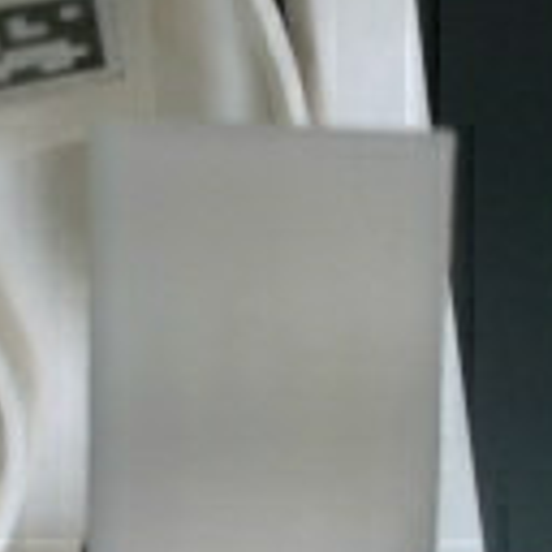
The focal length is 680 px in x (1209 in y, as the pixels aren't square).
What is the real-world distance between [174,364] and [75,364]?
0.096 meters

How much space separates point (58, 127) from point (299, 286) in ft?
0.285

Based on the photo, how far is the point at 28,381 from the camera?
15.2 centimetres

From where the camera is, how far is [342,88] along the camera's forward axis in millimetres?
139

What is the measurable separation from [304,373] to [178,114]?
0.093 metres

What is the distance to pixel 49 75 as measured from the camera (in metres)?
0.116

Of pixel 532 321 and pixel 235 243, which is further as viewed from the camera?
pixel 532 321

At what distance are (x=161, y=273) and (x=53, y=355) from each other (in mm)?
97

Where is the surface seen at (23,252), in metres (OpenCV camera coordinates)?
(-0.058, -0.003, 0.152)

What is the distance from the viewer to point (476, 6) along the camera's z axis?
0.173 metres

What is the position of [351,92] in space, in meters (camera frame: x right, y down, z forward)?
(0.015, -0.021, 0.139)

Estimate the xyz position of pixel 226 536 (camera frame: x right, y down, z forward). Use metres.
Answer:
(-0.005, 0.015, 0.070)

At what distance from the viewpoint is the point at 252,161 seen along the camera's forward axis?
0.068 meters

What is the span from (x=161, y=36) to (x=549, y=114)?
9.7 centimetres

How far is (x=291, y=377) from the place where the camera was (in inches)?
2.76

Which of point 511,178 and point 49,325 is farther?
point 511,178

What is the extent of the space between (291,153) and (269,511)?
21 mm

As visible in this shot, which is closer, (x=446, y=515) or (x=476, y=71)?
(x=446, y=515)

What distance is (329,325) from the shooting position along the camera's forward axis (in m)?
0.070

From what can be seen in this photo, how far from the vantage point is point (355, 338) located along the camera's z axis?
7.1cm

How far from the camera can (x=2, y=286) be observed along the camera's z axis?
152 mm

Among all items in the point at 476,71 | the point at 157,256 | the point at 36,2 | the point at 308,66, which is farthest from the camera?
the point at 476,71

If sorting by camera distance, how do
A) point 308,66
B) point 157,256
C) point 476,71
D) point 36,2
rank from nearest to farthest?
point 157,256
point 36,2
point 308,66
point 476,71
